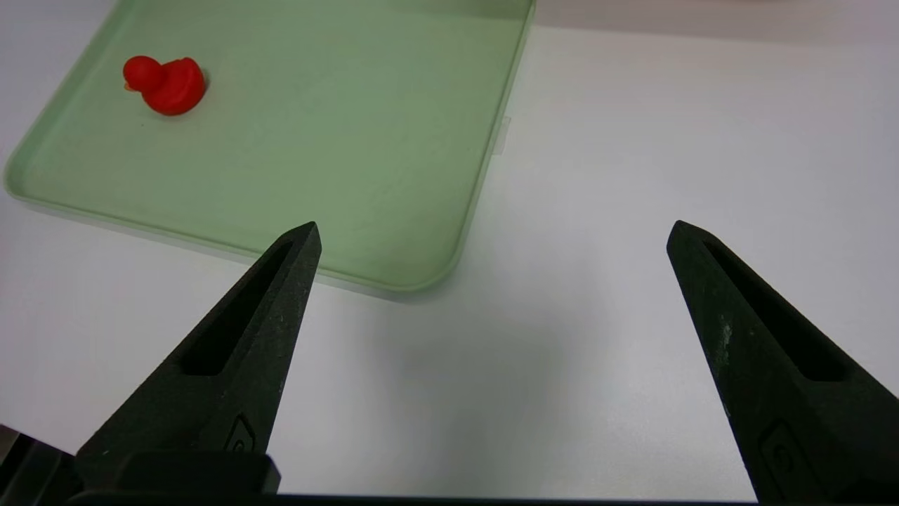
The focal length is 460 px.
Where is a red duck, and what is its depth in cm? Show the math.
Pixel: (170, 83)
Edges: (162, 113), (164, 64)
Size in pixels = sqrt((164 - 162)**2 + (113 - 64)**2) = 49 px
Physical size ~ 3.8 cm
Depth = focal length * physical size / size in pixels = 460 * 3.8 / 49 = 35.7 cm
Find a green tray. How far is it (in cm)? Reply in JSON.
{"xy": [335, 135], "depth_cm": 32.6}
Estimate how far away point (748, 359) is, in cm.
8.1
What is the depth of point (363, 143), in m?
0.32
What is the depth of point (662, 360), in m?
0.24
